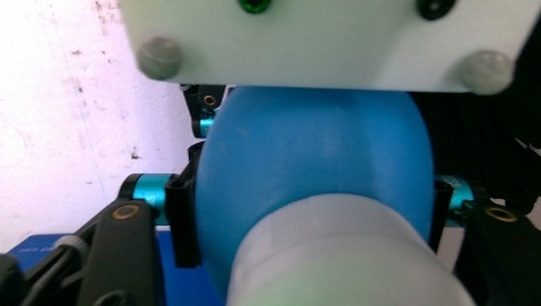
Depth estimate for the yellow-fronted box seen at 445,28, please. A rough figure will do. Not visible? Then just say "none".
none
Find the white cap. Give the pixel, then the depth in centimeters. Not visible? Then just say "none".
345,255, 5 cm
